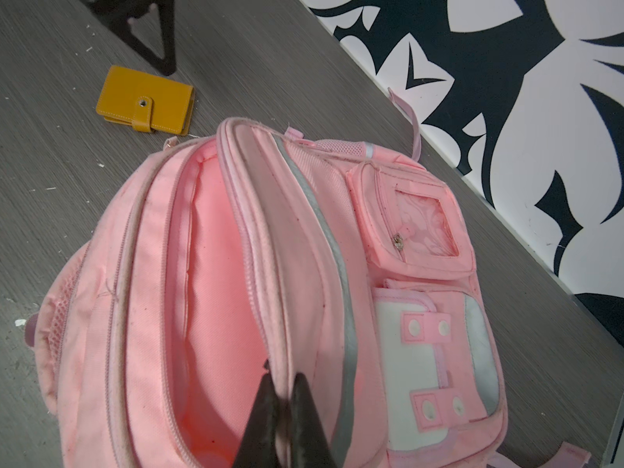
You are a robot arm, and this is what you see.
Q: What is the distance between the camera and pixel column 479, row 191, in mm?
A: 498 mm
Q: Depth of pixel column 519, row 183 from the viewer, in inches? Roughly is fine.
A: 18 in
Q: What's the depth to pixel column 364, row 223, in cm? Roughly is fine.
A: 24 cm
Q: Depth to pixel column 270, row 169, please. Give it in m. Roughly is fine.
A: 0.15 m
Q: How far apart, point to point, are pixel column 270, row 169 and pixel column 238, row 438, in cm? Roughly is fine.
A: 12 cm
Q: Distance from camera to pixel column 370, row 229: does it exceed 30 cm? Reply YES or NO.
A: NO
